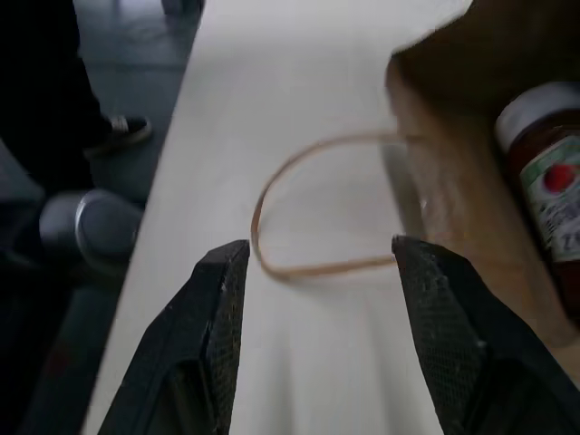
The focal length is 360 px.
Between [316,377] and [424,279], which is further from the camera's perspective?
[316,377]

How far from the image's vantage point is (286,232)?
216mm

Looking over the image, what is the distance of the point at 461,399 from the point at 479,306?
0.056 ft

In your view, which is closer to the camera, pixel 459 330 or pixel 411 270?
pixel 459 330

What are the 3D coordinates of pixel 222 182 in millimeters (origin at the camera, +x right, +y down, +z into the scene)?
(-42, -24, 239)

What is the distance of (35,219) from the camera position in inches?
13.10

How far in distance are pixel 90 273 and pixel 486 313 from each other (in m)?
0.357

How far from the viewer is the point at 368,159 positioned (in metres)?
0.248

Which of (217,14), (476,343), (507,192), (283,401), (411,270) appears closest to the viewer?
(476,343)

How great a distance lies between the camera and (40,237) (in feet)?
1.073

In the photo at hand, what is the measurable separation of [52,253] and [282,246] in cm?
24.4

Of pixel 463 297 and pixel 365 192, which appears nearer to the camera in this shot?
pixel 463 297

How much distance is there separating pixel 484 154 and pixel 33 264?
1.207 ft

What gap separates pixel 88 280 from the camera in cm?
34.5

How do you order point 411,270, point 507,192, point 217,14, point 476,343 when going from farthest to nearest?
point 217,14 → point 507,192 → point 411,270 → point 476,343

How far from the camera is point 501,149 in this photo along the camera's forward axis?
24.1 cm

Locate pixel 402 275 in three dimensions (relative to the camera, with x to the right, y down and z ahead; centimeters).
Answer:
(3.2, 1.6, 9.7)

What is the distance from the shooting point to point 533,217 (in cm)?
21.4

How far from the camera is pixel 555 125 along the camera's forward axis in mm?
206

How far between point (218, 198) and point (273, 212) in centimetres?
3.7

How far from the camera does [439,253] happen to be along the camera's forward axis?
0.260ft

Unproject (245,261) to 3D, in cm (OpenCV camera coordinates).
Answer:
(-1.1, 1.2, 9.8)

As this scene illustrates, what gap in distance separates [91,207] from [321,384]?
11.25 inches
